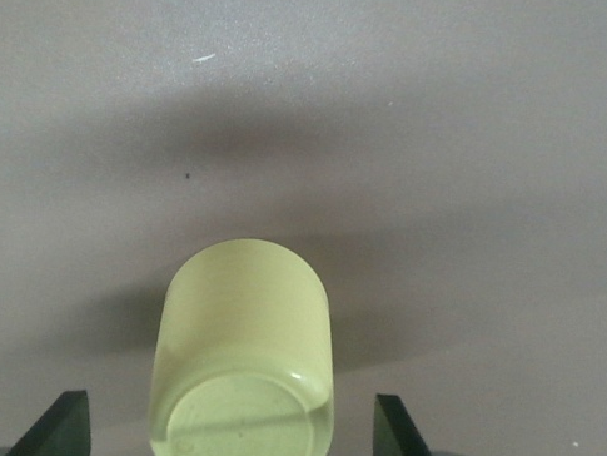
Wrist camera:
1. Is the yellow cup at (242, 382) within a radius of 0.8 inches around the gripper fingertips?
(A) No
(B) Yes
(A) No
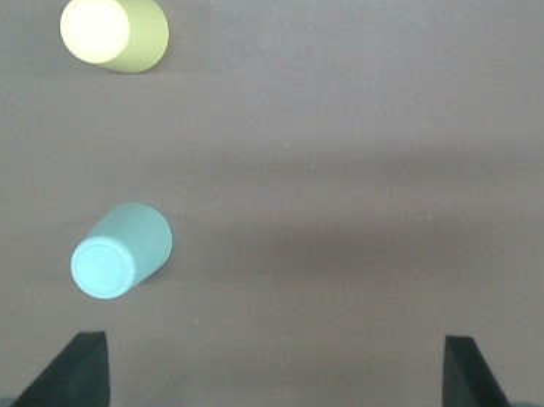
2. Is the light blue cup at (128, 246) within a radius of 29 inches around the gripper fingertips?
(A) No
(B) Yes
(B) Yes
